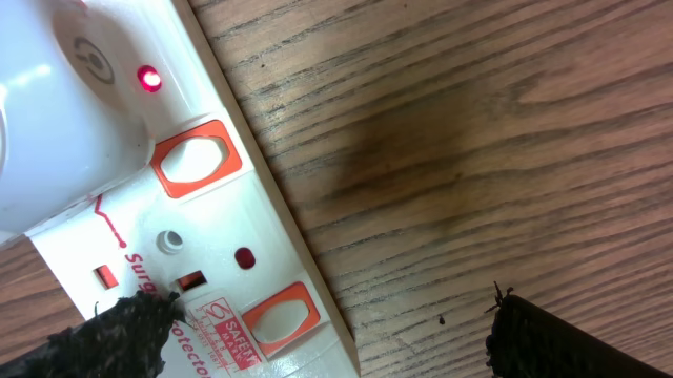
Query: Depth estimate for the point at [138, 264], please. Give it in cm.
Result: 9.7
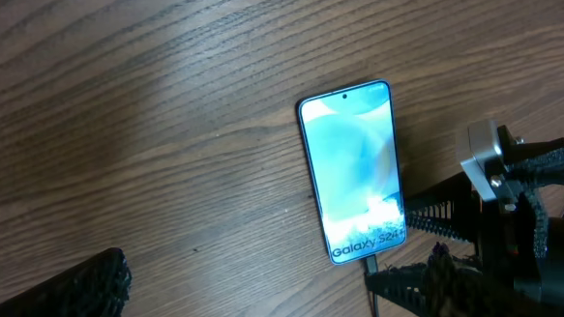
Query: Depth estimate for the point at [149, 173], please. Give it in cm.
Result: 22.1
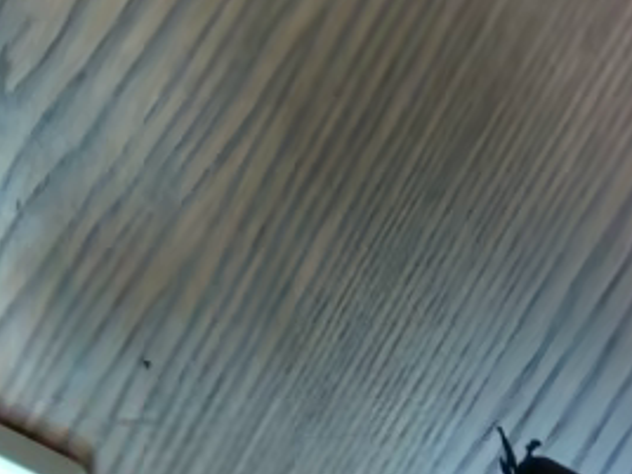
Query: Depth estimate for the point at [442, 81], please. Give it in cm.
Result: 21.5
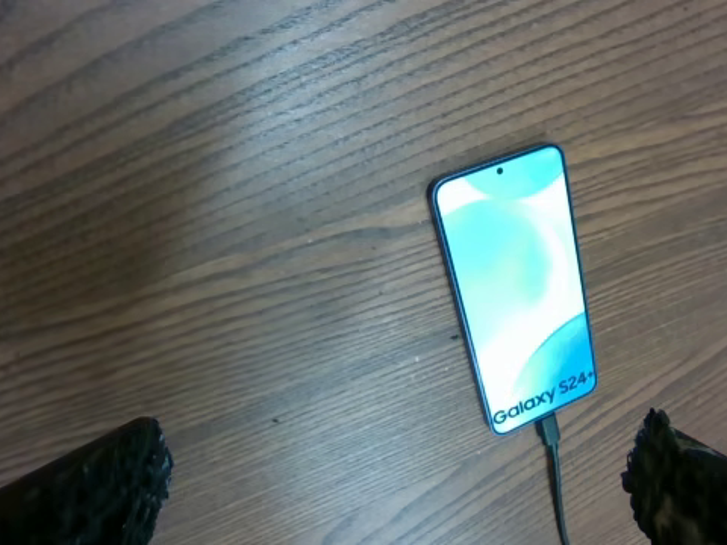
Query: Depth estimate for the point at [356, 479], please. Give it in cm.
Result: 27.7
